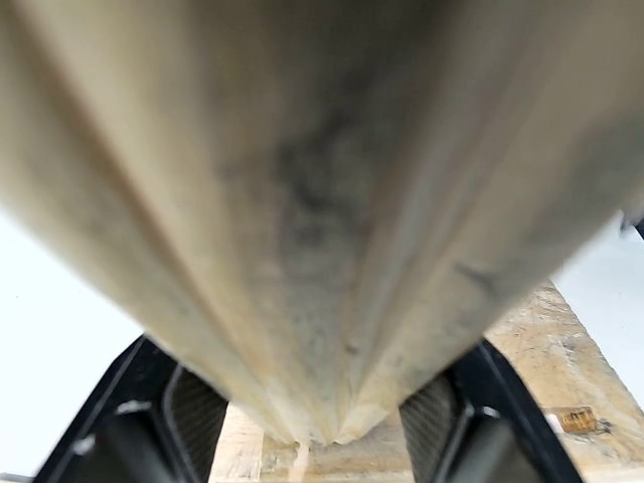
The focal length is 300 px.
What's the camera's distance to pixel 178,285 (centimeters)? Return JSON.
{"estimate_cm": 5.0}

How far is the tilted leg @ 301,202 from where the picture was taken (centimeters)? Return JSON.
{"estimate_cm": 4.1}

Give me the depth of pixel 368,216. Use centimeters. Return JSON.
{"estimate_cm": 4.2}

